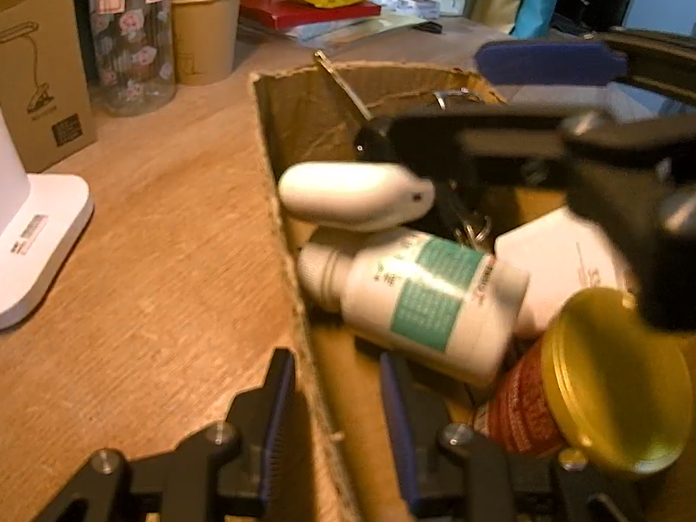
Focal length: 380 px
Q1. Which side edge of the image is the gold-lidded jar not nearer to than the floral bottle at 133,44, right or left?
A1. Left

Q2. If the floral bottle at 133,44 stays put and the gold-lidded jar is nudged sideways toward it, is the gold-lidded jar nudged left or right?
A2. Left

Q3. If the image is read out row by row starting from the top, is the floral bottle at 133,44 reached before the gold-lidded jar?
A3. Yes

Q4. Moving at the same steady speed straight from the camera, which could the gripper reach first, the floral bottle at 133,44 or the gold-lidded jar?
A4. The gold-lidded jar

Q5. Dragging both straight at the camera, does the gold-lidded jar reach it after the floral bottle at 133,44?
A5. No

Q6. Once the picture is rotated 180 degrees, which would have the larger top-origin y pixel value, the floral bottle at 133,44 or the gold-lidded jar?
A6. The floral bottle

